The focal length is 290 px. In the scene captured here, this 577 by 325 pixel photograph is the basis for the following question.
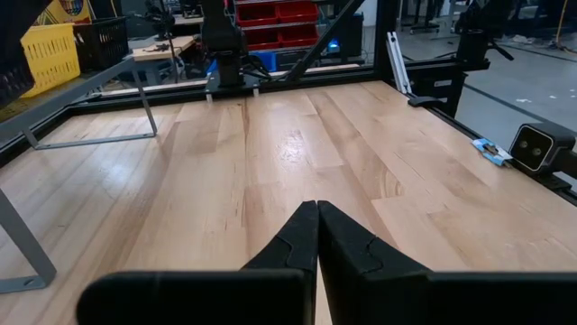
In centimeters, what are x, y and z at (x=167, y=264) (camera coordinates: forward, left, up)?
(26.7, 11.4, -9.2)

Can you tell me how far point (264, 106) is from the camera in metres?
0.61

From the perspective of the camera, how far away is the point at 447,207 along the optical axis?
305 millimetres

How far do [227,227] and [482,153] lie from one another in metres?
0.34

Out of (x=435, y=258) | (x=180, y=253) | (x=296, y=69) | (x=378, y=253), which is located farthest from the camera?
(x=296, y=69)

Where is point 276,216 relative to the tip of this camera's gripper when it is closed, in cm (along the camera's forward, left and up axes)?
(20.4, 2.6, -3.6)

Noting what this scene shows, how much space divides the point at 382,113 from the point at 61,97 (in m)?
0.47

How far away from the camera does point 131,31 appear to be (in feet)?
7.03

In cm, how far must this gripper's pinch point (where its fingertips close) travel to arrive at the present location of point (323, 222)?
2.2

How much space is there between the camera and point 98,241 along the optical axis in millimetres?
300

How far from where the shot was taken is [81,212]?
345 mm

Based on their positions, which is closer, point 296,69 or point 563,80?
point 296,69

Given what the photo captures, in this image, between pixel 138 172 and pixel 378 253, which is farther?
pixel 138 172

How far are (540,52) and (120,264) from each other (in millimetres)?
5268

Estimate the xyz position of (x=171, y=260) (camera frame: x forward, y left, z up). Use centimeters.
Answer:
(27.1, 11.1, -8.9)

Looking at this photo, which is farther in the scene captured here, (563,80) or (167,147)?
(563,80)

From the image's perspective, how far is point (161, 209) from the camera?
338 millimetres

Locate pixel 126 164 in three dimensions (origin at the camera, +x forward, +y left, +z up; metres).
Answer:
(0.438, 0.248, 0.001)

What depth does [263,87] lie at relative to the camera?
0.69m

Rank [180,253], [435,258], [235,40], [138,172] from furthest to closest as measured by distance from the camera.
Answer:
[235,40] → [138,172] → [180,253] → [435,258]

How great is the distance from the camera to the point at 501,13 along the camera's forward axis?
25.71 inches

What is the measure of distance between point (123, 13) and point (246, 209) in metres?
2.61

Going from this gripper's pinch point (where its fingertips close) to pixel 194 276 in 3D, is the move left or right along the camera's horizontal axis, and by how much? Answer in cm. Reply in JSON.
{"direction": "left", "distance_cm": 2.2}

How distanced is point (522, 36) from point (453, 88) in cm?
474.3

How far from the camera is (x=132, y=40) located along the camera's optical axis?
82.91 inches

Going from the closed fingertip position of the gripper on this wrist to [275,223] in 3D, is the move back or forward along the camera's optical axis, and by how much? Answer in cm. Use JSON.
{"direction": "forward", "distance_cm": 19.5}

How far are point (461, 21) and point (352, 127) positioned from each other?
481 mm
